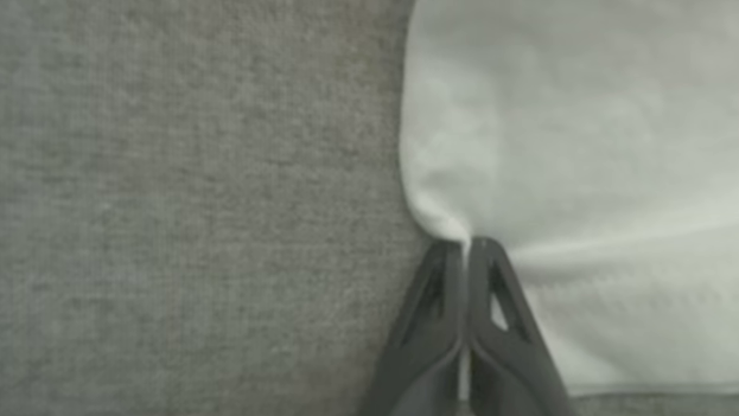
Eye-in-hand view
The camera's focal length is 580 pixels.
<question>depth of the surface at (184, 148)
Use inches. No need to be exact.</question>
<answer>3 inches</answer>
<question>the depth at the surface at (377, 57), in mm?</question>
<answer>88 millimeters</answer>
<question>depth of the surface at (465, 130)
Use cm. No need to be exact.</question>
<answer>9 centimeters</answer>
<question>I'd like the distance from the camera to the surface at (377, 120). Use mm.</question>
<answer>88 millimeters</answer>
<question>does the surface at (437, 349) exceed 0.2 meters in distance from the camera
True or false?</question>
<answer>False</answer>
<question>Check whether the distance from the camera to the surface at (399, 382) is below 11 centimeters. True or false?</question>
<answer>True</answer>
